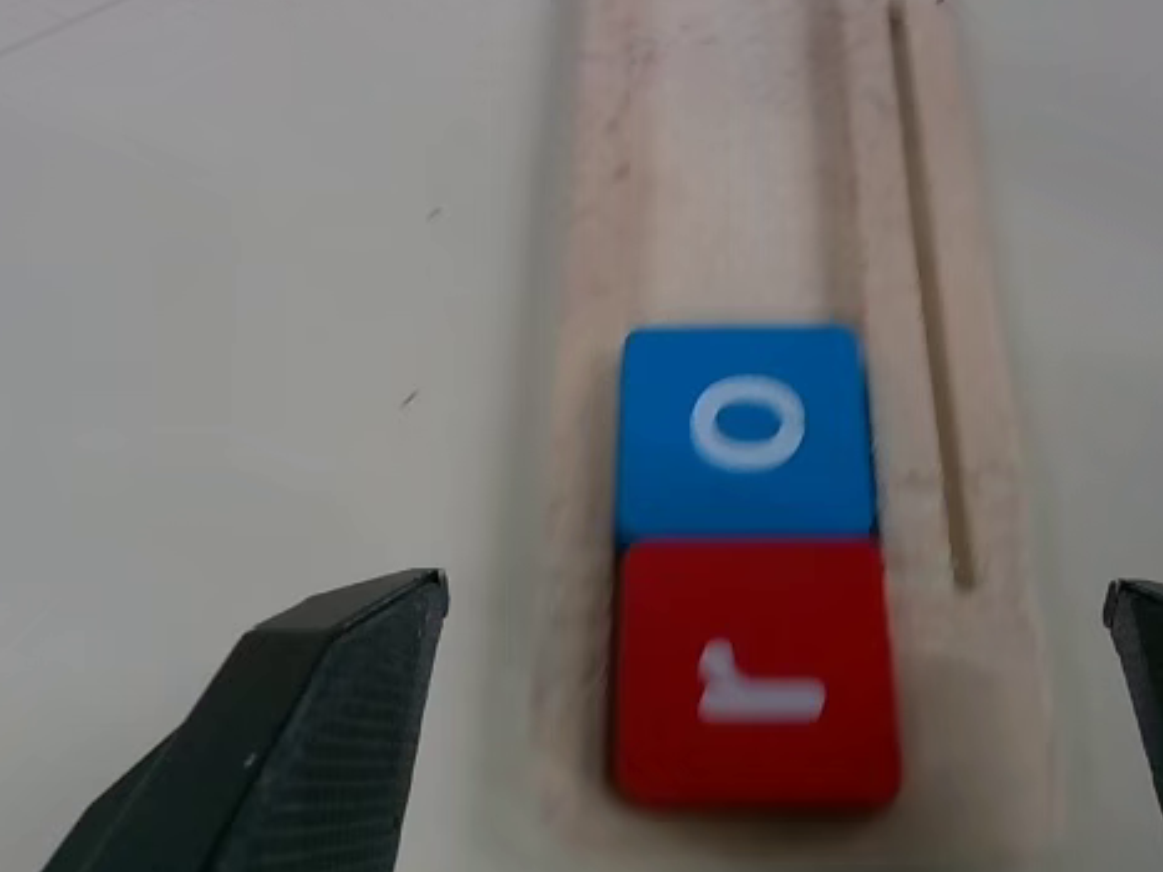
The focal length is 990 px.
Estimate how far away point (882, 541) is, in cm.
13.9
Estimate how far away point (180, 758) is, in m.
0.06
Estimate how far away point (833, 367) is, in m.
0.14
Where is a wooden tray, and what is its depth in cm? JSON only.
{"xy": [778, 130], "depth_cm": 17.9}
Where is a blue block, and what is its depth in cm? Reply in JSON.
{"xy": [745, 419], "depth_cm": 13.5}
